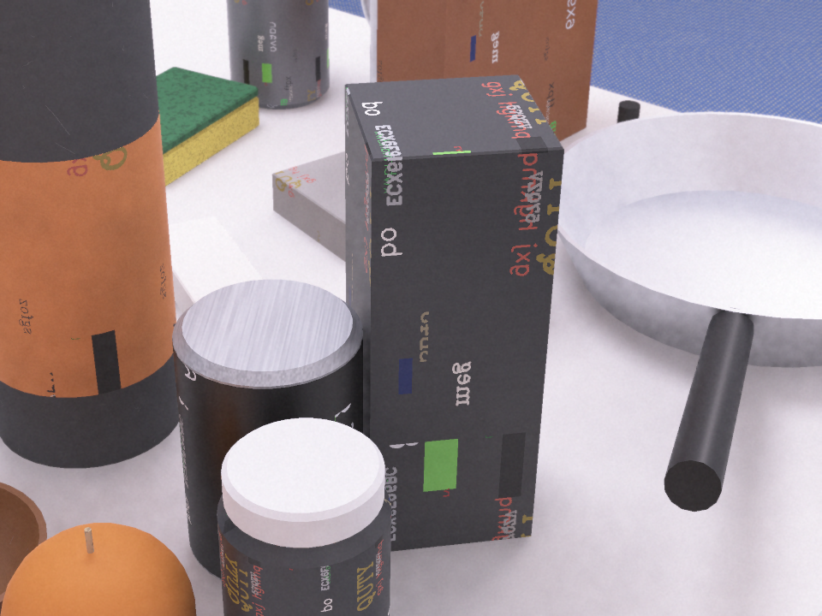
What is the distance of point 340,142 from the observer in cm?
93.9

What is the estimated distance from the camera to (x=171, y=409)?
664 millimetres

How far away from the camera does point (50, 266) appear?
58.7 cm

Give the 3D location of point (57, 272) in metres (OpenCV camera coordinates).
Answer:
(-0.147, -0.015, 0.589)

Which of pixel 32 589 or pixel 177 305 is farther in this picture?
pixel 177 305

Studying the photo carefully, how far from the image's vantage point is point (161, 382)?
0.648m

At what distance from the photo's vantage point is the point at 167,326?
2.105 ft

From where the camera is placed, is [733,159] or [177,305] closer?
[177,305]

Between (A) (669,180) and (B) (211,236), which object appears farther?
(A) (669,180)

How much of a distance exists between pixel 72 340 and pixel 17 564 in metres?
0.097

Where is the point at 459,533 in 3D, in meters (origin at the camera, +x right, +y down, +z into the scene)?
(0.021, 0.096, 0.602)

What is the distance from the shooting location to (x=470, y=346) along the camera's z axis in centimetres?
55.1

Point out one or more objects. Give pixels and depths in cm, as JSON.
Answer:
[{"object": "box", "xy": [452, 296], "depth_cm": 53.7}]

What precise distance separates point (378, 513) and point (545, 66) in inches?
18.88

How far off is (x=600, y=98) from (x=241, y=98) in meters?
0.260

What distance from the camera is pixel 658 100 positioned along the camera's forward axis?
2585 millimetres

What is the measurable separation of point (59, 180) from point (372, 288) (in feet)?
0.457

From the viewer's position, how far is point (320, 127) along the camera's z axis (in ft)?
3.140
